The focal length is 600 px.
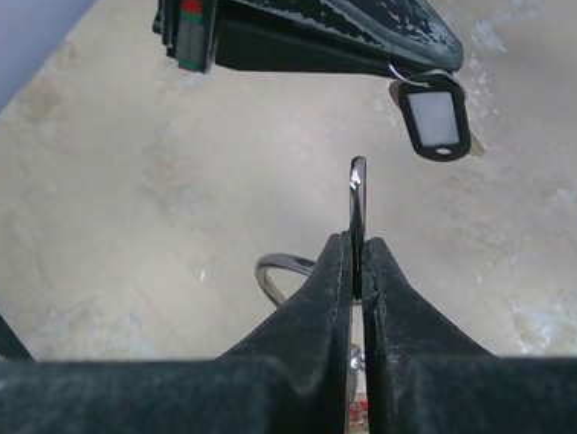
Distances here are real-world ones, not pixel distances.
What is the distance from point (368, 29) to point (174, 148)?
1.158 ft

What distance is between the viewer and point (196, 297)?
0.468 metres

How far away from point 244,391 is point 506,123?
41.2cm

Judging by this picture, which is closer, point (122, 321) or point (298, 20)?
point (298, 20)

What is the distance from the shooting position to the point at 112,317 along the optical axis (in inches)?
19.43

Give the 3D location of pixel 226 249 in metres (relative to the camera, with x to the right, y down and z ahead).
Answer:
(-0.046, 0.025, 0.469)

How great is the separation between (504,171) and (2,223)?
43.7 centimetres

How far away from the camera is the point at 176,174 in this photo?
505mm

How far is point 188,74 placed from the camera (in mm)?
529

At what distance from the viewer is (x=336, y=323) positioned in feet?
0.302

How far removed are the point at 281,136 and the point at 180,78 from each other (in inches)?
4.65

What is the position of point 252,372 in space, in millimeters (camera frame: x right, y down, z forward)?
(-2, 9, 36)

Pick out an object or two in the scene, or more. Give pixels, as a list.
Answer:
- keyring [357, 184]

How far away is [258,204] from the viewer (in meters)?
0.468

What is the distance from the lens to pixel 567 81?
1.306 feet

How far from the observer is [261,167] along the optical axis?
47.6 cm

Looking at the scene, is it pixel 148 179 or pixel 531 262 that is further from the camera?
pixel 148 179

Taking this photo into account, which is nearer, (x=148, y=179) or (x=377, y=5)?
(x=377, y=5)
